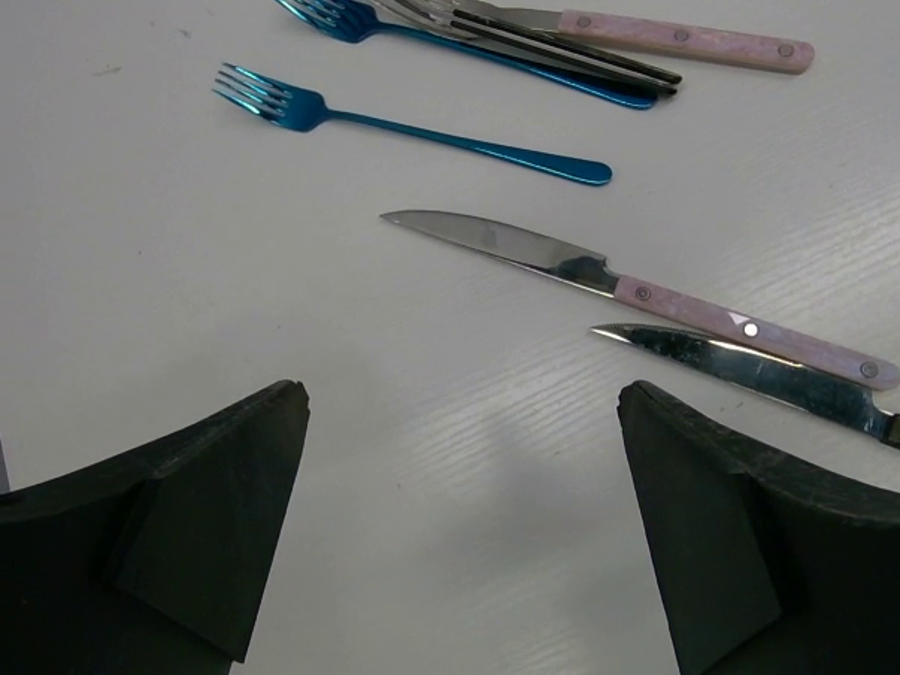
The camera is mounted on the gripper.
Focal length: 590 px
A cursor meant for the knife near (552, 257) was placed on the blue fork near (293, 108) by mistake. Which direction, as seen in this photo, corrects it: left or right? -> Right
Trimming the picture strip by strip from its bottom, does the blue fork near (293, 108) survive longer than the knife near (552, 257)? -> Yes
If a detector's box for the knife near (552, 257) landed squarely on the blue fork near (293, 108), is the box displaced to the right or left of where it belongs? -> Left
